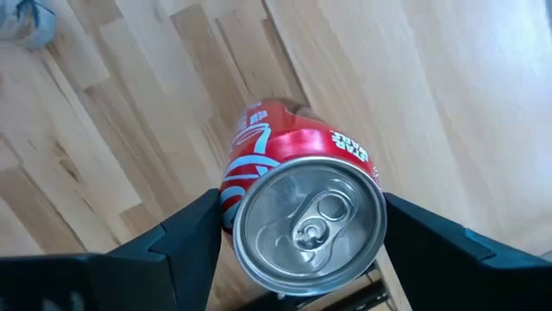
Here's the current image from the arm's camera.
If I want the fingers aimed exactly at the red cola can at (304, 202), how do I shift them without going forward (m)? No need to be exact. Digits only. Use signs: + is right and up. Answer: 0.00, 0.01
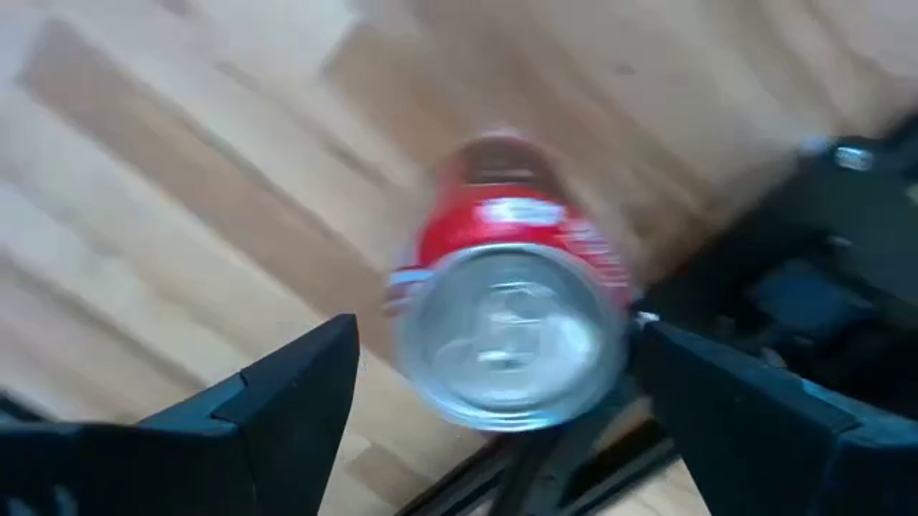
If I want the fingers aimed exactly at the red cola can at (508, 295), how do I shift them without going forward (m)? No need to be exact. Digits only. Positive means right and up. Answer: 0.00, 0.01
